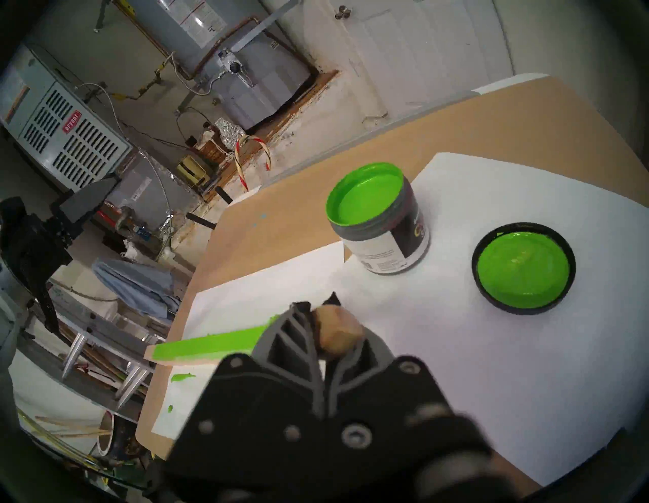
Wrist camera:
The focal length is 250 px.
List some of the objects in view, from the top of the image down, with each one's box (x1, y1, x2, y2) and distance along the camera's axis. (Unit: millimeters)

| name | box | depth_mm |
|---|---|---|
| gray Bryant furnace | [128, 0, 310, 129] | 1292 |
| white door | [337, 0, 513, 118] | 1033 |
| green paint jar | [326, 163, 430, 275] | 182 |
| green paint jar | [472, 222, 576, 314] | 160 |
| white paper sheet | [152, 242, 344, 439] | 318 |
| blue cloth | [92, 259, 180, 320] | 1027 |
| green painted wood strip | [152, 317, 277, 361] | 245 |

